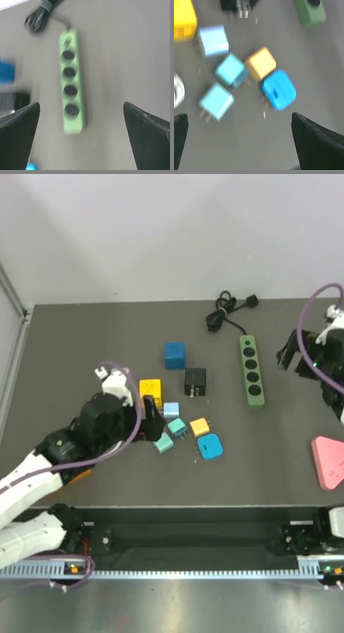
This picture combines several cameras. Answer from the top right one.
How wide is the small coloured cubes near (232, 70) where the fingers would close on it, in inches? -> about 1.9 in
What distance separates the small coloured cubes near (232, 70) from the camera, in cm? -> about 30.0 cm
